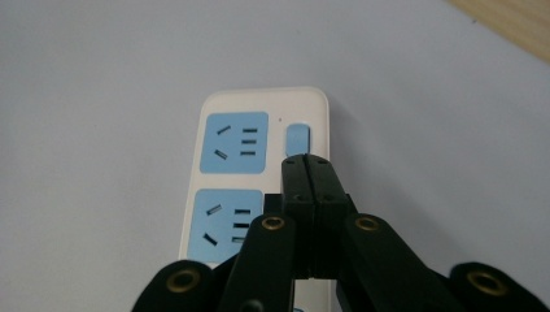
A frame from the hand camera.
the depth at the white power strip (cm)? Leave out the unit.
14.6
